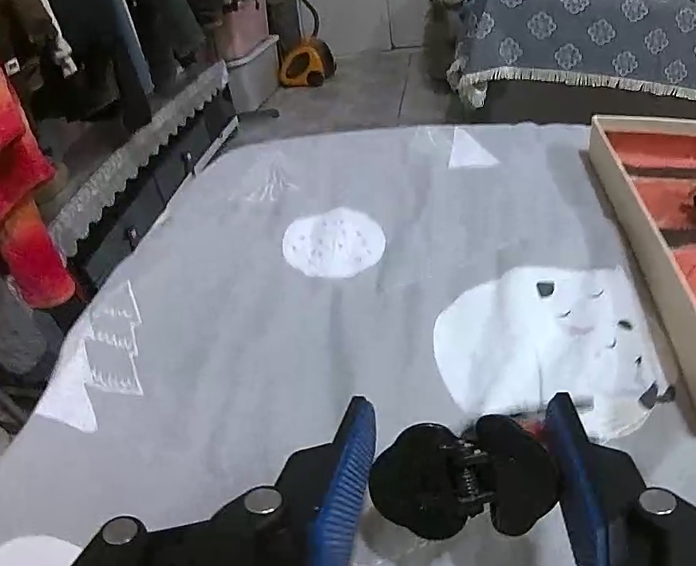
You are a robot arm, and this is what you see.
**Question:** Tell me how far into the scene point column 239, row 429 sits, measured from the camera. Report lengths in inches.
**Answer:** Around 7.8 inches.

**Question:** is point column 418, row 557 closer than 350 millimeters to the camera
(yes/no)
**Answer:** yes

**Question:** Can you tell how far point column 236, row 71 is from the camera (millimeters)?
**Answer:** Looks like 2455 millimeters.

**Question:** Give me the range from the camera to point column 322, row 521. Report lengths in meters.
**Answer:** Around 0.074 meters.

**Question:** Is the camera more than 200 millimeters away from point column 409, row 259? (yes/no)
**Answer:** yes

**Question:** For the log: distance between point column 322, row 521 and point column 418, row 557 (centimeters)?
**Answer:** About 9.5 centimeters, straight-line.

